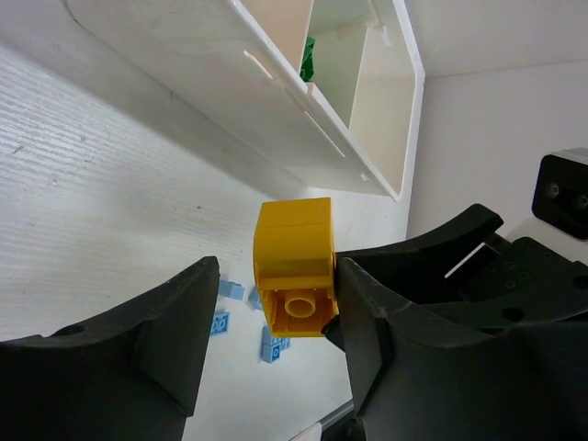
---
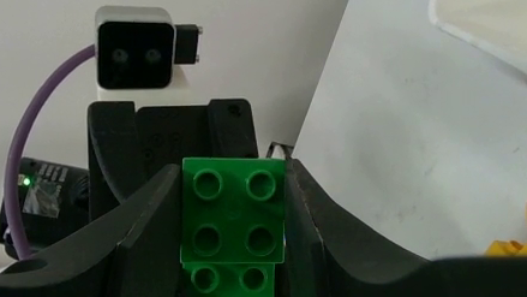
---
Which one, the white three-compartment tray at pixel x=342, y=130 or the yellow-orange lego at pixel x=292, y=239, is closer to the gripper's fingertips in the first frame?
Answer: yellow-orange lego
